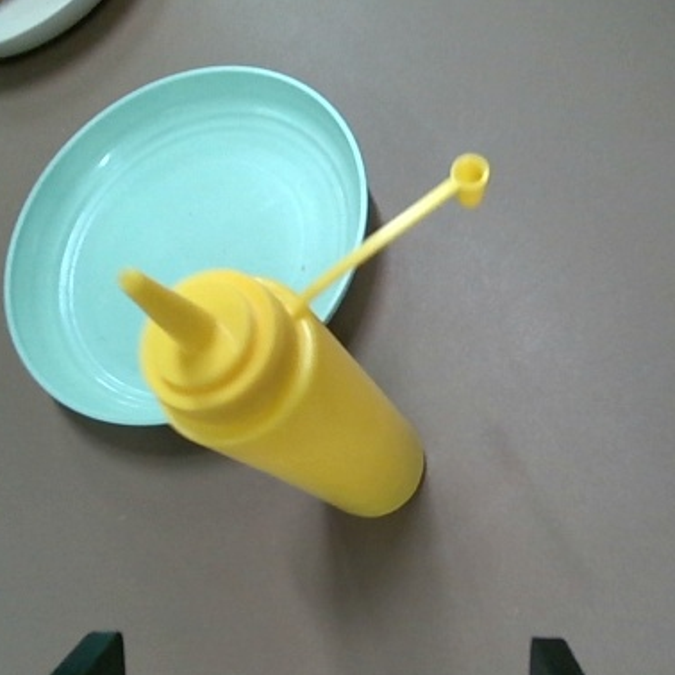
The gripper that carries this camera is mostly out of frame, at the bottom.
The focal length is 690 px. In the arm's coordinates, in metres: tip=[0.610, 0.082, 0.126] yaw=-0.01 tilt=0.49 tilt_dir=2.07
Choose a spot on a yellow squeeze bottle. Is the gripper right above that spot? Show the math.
Yellow squeeze bottle: pixel (250, 375)
Where the gripper would land: (429, 639)
Error right in the image ≈ -0.013 m
Error up in the image ≈ 0.063 m
Image right, in the arm's axes = (cos(yaw), sin(yaw)) = (cos(-0.01), sin(-0.01)) = (1.000, -0.010)
Image up, in the arm's axes = (-sin(yaw), cos(yaw)) = (0.010, 1.000)
Move = error right * image right + error up * image up = -0.013 * (1.000, -0.010) + 0.063 * (0.010, 1.000) = (-0.012, 0.063) m
Target = tip + move = (0.610, 0.082) + (-0.012, 0.063) = (0.598, 0.145) m
Distance to move = sqrt((-0.012)^2 + 0.063^2) = 0.064 m
Lined up (within 0.02 m)? 0.064 >= 0.02, so no
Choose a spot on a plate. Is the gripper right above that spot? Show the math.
Plate: pixel (218, 166)
Where the gripper would land: (429, 639)
Error right in the image ≈ -0.104 m
Error up in the image ≈ 0.243 m
Image right, in the arm's axes = (cos(yaw), sin(yaw)) = (cos(-0.01), sin(-0.01)) = (1.000, -0.010)
Image up, in the arm's axes = (-sin(yaw), cos(yaw)) = (0.010, 1.000)
Move = error right * image right + error up * image up = -0.104 * (1.000, -0.010) + 0.243 * (0.010, 1.000) = (-0.102, 0.244) m
Target = tip + move = (0.610, 0.082) + (-0.102, 0.244) = (0.508, 0.326) m
Distance to move = sqrt((-0.102)^2 + 0.244^2) = 0.264 m
Lined up (within 0.02 m)? 0.264 >= 0.02, so no
